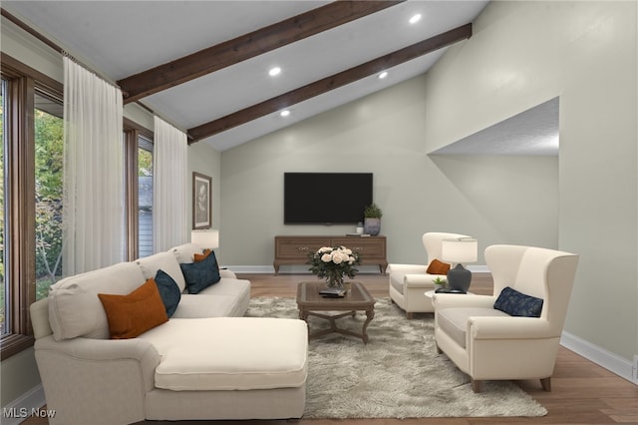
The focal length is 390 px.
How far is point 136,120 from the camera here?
4328 millimetres

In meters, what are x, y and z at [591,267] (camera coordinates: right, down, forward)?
(2.39, 0.48, 3.38)

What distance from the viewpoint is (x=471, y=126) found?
5754 mm

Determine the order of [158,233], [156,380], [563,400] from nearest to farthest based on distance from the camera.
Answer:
[156,380]
[563,400]
[158,233]

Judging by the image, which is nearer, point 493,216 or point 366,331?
point 366,331

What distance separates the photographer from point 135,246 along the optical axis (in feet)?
14.2

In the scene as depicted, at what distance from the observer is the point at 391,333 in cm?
405

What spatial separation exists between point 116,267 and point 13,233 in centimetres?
65

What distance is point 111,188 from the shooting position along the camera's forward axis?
132 inches

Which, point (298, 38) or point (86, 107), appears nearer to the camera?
point (86, 107)

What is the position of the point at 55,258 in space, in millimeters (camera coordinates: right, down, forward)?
(-1969, 346, 2883)

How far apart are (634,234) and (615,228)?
0.60ft

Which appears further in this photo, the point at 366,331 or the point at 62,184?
the point at 366,331

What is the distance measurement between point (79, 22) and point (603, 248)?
14.8 feet

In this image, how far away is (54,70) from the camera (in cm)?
285

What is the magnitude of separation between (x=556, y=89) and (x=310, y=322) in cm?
354

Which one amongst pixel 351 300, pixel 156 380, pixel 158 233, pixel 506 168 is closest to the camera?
pixel 156 380

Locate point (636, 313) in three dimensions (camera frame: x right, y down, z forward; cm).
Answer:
(240, 76, 291)

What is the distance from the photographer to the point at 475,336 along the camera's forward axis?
2.68 m

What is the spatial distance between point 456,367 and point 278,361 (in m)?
1.73

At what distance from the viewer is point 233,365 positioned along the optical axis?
218 centimetres

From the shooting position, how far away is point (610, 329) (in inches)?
124

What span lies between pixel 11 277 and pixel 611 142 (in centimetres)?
456
